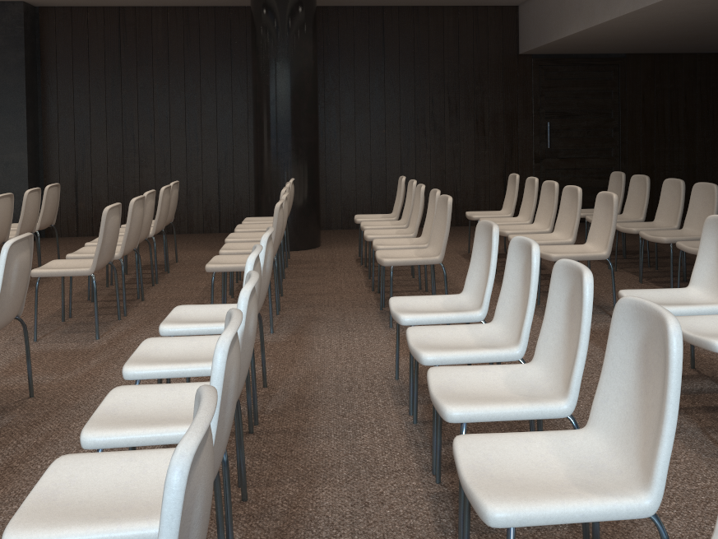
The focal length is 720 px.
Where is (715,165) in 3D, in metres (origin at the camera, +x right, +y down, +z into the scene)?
(5.26, -1.51, 10.47)

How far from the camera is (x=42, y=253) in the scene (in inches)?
341

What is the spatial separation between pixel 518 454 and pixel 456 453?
176 millimetres

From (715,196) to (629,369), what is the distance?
446 centimetres

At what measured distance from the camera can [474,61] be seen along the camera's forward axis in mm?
9941

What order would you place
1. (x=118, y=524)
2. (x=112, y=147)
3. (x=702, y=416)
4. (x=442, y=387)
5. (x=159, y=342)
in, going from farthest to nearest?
(x=112, y=147), (x=702, y=416), (x=159, y=342), (x=442, y=387), (x=118, y=524)

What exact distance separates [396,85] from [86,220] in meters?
4.68

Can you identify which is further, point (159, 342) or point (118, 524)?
point (159, 342)

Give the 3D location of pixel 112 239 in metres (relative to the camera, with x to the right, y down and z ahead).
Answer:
(-1.74, -0.21, 5.14)

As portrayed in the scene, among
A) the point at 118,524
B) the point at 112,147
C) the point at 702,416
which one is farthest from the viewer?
the point at 112,147

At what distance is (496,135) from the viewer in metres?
10.2

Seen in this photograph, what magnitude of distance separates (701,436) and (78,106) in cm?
882

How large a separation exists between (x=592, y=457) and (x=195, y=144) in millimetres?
8610

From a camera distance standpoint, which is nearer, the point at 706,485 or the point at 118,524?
the point at 118,524

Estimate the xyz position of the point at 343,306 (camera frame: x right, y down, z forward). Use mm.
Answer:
(-123, 283, 5836)

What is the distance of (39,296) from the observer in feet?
21.0

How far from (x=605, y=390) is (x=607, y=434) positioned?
0.39 feet

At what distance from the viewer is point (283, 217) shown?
17.1 ft

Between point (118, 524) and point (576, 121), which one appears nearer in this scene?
point (118, 524)

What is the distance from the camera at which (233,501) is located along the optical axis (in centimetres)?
289

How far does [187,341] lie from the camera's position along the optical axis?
3.28m

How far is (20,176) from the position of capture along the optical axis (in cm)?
945

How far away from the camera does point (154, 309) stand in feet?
19.2
